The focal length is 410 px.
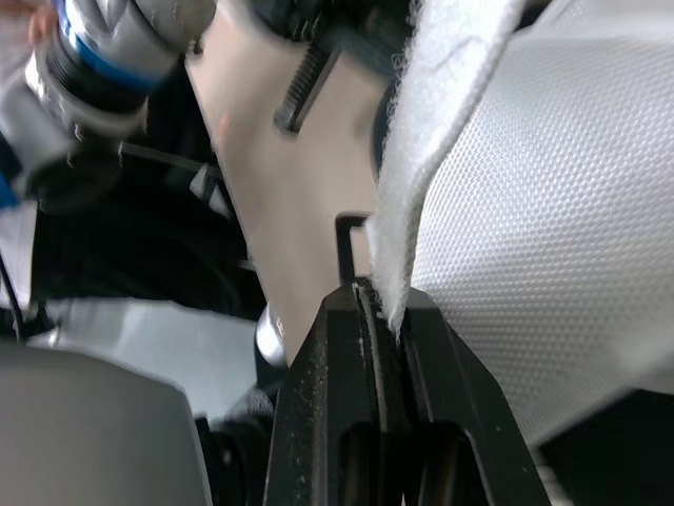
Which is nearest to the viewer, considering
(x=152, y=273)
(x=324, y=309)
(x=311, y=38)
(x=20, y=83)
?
(x=324, y=309)

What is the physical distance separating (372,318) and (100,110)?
24.1cm

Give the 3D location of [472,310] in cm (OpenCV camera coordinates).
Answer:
(3.0, 1.1, 9.1)

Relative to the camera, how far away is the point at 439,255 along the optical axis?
103 mm

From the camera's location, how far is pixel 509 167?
0.322 ft

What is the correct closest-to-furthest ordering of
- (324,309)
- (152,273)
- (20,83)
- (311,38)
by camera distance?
(324,309) < (311,38) < (20,83) < (152,273)

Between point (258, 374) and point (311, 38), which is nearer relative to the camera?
point (311, 38)

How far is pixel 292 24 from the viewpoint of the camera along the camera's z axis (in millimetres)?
156

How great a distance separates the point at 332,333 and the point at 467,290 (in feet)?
0.138

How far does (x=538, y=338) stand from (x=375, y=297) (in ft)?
0.121

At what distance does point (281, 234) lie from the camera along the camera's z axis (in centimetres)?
22.7

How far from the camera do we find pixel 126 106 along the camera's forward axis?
0.794 feet

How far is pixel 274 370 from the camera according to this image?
41.5 centimetres

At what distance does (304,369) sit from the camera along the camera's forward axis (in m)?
0.063

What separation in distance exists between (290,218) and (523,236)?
5.94 inches

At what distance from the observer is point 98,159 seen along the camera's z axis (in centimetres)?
26.7

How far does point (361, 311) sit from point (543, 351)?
42 mm

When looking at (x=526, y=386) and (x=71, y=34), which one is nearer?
(x=526, y=386)

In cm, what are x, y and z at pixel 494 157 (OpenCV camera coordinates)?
(3.9, -2.5, 10.2)

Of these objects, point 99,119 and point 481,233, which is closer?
point 481,233

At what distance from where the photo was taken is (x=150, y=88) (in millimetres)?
241

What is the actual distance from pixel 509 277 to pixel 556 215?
0.054 ft

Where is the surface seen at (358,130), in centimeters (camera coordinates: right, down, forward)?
(1.0, -6.1, 19.3)
